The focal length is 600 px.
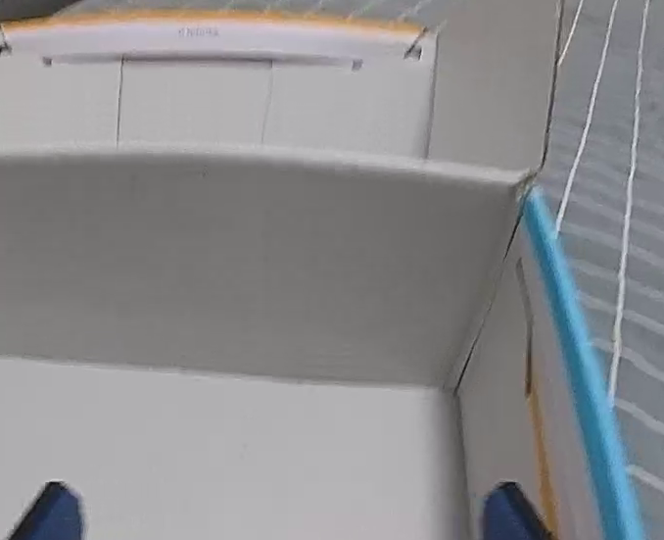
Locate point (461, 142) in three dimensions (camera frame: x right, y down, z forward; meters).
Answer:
(0.070, -0.069, 0.316)

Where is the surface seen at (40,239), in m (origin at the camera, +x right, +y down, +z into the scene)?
(-0.115, -0.014, 0.220)

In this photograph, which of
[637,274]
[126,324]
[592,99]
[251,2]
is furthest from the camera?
[251,2]

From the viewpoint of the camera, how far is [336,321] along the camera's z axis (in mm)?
247

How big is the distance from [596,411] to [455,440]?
0.416 feet

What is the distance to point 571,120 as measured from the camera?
1.758 feet

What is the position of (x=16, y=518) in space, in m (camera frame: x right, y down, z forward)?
(-0.130, 0.101, 0.209)

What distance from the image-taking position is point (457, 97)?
340 millimetres

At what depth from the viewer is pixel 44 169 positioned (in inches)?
7.79

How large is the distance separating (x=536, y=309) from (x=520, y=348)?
0.058 feet

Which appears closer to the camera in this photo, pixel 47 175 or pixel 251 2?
pixel 47 175

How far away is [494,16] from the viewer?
269 mm

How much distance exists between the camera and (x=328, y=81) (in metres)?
0.41

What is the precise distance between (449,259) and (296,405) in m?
0.10

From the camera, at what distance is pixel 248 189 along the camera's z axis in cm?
20.6

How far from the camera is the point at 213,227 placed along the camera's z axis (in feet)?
0.71

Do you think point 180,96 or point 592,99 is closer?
point 180,96

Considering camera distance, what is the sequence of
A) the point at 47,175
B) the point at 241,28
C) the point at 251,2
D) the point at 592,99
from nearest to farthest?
1. the point at 47,175
2. the point at 241,28
3. the point at 592,99
4. the point at 251,2

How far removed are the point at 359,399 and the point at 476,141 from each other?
136 mm

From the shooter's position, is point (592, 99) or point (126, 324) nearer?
point (126, 324)

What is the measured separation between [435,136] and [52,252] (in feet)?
0.87

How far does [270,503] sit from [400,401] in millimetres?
77

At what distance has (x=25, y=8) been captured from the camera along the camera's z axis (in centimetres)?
70.3
